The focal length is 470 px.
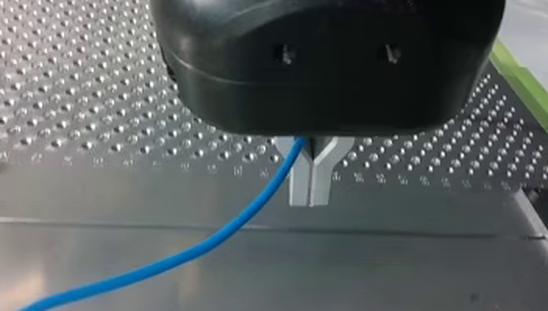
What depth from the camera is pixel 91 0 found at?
0.487 m

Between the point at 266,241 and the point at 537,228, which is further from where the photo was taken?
the point at 537,228

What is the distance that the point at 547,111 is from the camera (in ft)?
1.740

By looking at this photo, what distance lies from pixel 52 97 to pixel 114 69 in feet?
0.202

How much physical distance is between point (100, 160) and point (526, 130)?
0.416m

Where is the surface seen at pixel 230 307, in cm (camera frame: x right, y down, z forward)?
(-2.6, 8.9, 27.8)

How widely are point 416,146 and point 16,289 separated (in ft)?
1.086

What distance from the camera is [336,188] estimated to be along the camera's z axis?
1.216ft

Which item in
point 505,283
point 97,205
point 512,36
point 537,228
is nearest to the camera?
point 97,205

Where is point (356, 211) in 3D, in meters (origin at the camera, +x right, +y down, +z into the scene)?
(0.062, 0.042, 0.356)

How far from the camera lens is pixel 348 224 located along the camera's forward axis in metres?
0.346

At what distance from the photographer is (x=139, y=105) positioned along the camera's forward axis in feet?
1.283

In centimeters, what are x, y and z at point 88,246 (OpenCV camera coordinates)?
(-11.2, 5.5, 28.7)

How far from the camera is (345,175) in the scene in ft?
1.255

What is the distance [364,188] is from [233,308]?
15.3cm

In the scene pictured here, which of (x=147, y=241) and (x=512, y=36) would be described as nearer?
(x=147, y=241)

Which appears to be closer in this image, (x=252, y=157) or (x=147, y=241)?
(x=147, y=241)

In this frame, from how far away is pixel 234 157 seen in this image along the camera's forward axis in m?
0.370

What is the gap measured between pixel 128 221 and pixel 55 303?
0.067 m

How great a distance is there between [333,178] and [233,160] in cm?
8.1

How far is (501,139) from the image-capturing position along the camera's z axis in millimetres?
470

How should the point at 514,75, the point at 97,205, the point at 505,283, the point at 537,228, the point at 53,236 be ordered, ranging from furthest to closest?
the point at 514,75 > the point at 537,228 > the point at 505,283 > the point at 97,205 > the point at 53,236

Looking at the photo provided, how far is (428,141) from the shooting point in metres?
0.441
